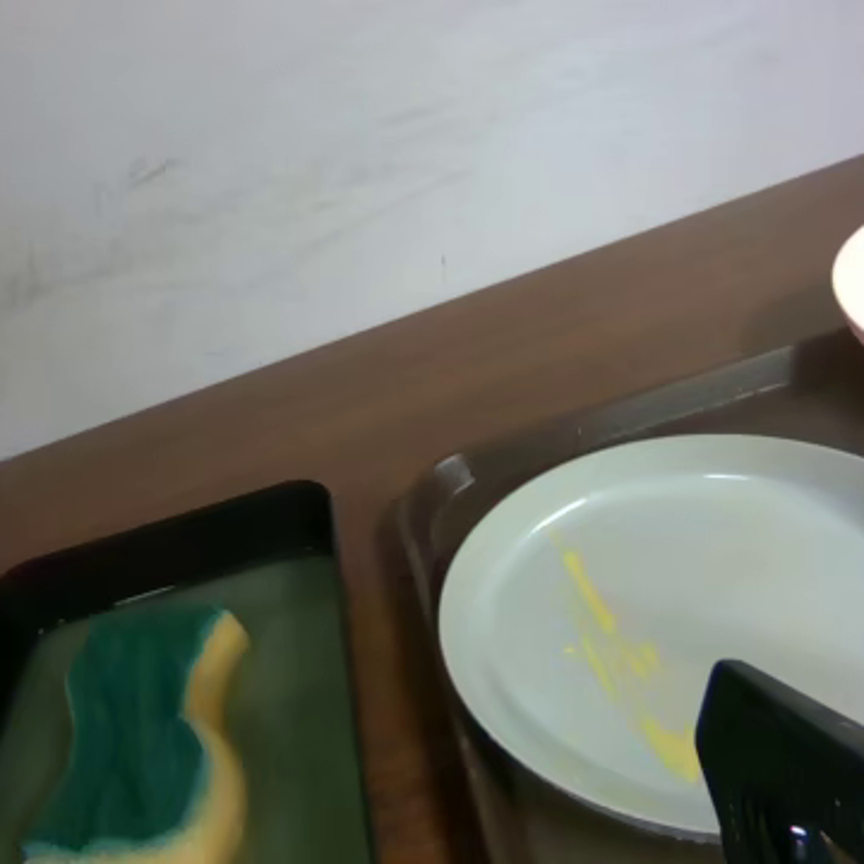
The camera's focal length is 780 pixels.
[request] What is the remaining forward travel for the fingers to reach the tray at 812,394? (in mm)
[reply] 279 millimeters
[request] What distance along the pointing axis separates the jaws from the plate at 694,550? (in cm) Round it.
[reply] 19 centimeters
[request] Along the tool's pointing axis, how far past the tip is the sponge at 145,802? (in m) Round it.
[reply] 0.11 meters
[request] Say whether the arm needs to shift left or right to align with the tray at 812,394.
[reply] Right
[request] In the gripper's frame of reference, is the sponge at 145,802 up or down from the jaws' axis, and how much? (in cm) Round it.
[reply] Down 15 centimeters
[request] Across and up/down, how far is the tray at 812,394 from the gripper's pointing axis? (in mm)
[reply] Right 240 millimeters, down 78 millimeters
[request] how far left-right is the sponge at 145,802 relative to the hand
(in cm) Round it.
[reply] Left 6 centimeters
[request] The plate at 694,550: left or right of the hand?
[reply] Right
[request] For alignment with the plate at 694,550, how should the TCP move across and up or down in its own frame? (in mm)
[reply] Right 153 millimeters, down 111 millimeters
